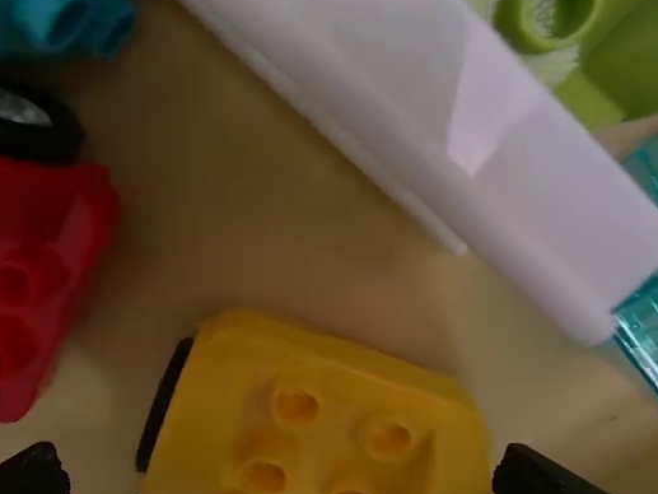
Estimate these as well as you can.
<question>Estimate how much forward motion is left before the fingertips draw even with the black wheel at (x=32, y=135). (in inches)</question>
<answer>0.4 inches.</answer>
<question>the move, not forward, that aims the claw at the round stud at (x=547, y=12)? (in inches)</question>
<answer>Right 1.3 inches, then up 3.0 inches.</answer>
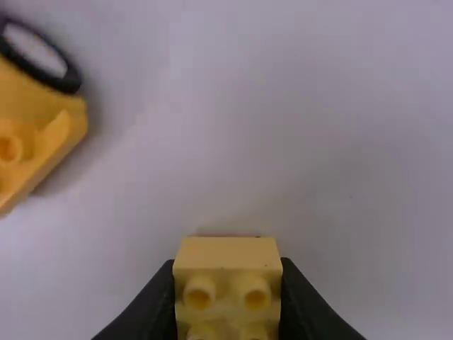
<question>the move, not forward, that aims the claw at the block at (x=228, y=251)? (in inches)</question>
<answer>Left 0.0 inches, then up 0.6 inches.</answer>
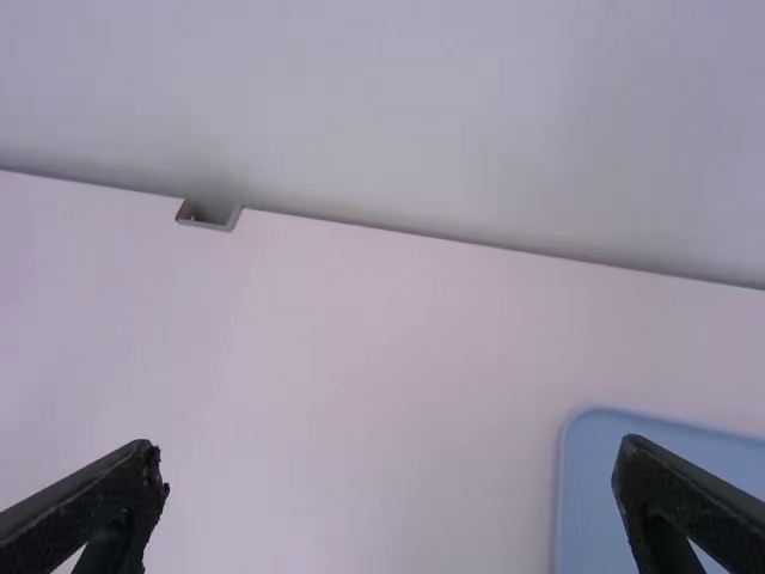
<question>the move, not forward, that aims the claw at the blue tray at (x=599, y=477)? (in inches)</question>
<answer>Right 6.3 inches, then down 8.0 inches.</answer>
